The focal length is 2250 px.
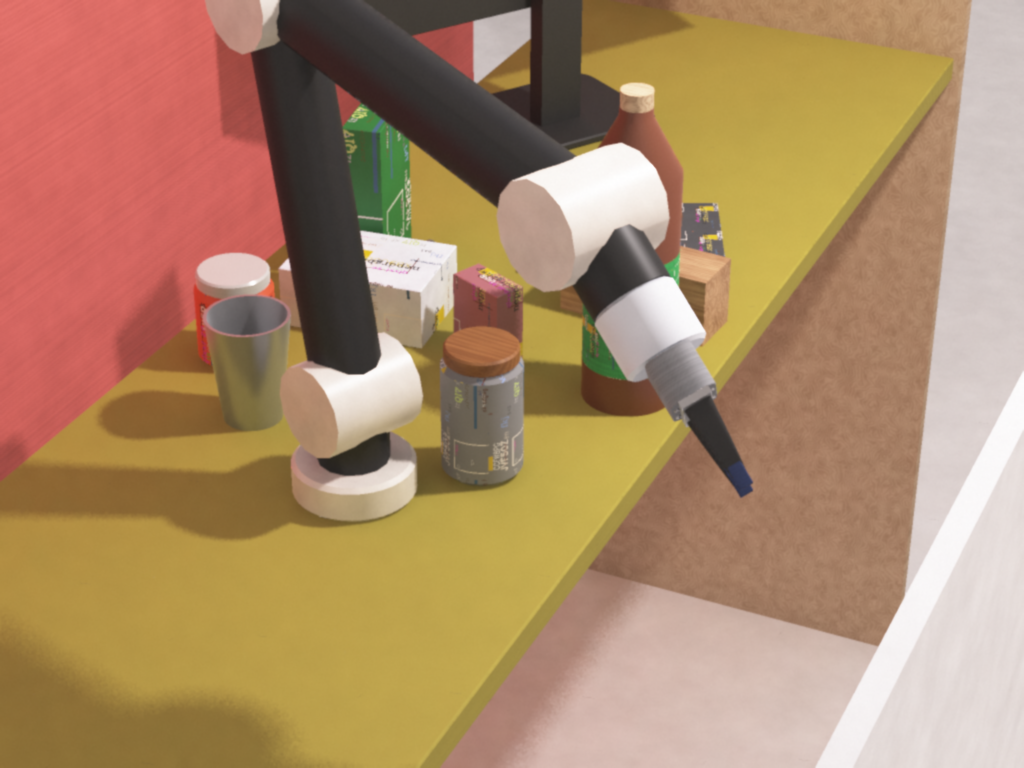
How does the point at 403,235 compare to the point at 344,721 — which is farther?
the point at 403,235

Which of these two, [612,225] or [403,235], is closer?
[612,225]

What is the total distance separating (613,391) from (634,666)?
49.83 inches

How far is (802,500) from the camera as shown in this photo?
10.714 ft

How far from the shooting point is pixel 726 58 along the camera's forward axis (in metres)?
2.845

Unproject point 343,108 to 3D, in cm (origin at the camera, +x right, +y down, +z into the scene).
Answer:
(-21.2, -34.7, 283.9)

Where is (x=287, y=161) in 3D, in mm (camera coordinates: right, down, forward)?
(-184, -182, 1842)

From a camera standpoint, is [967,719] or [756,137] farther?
[756,137]

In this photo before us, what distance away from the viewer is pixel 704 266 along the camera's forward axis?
2.210 metres

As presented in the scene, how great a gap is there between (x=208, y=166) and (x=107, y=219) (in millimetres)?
203

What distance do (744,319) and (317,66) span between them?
659 mm

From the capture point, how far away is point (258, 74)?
5.994ft

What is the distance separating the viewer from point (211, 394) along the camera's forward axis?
84.13 inches

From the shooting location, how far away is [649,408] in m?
2.104

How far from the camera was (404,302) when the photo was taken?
219.1 cm

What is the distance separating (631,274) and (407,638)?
0.403 meters

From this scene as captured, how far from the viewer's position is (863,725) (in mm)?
1368
